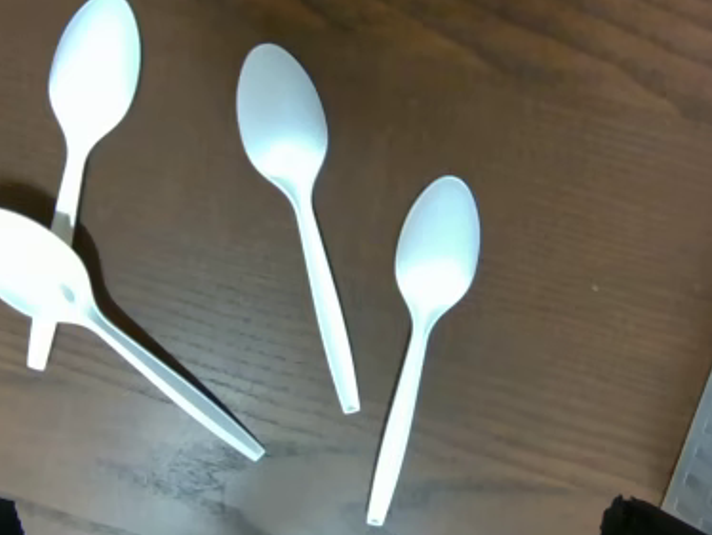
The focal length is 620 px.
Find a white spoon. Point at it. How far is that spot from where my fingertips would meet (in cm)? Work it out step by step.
Where the fingertips would meet: at (298, 532), depth ≈ 9.5 cm
White spoon: at (282, 120), depth ≈ 26.6 cm
Forward = object depth - fingertip depth = 26.6 - 9.5 = 17.1 cm
Right of the fingertips ≈ -0.9 cm
Down from the fingertips ≈ -11.7 cm
Total distance = √(forward² + right² + down²) = √(17.1² + (-0.9)² + (-11.7)²) = 20.7 cm
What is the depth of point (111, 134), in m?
0.271
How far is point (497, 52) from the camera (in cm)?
26.7
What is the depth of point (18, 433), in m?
0.293
